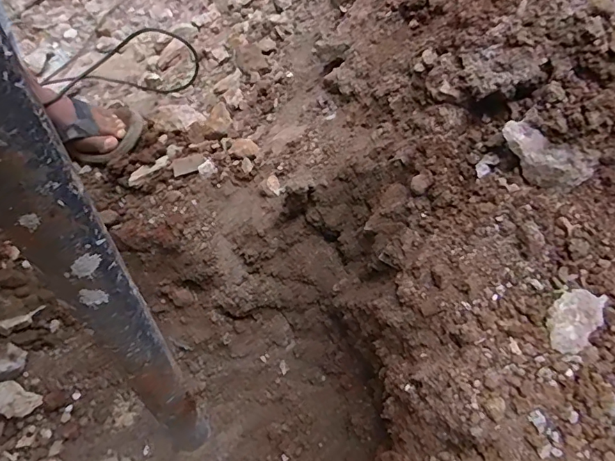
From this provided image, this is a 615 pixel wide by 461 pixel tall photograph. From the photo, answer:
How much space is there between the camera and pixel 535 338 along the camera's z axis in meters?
0.41

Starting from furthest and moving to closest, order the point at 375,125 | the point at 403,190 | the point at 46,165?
the point at 375,125
the point at 403,190
the point at 46,165

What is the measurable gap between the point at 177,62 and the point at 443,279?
77.1cm

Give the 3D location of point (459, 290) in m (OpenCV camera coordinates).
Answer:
(0.148, 0.059, 0.442)

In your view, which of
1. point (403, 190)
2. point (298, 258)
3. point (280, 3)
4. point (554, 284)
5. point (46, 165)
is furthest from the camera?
point (280, 3)

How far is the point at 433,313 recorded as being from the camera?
0.45 m

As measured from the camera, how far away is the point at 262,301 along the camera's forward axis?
0.67 m

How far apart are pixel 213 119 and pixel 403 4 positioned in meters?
0.34

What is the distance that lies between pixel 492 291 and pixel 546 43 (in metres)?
0.24

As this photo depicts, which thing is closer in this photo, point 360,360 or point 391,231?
point 391,231

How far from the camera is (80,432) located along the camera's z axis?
0.60 metres

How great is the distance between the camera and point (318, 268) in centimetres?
62.4

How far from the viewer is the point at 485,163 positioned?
0.46 metres

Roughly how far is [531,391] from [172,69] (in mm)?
870

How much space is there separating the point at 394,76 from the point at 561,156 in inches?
8.32

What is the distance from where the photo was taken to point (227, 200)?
0.67 meters

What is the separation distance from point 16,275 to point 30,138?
1.749 feet

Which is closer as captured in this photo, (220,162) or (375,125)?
(375,125)

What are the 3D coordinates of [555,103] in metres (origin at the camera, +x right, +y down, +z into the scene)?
(0.228, -0.117, 0.420)

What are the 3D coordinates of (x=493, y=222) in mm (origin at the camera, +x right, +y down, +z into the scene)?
(181, -7, 442)

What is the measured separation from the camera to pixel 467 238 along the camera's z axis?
448 millimetres

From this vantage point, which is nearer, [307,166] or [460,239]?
[460,239]

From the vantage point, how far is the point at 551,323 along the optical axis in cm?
41.5
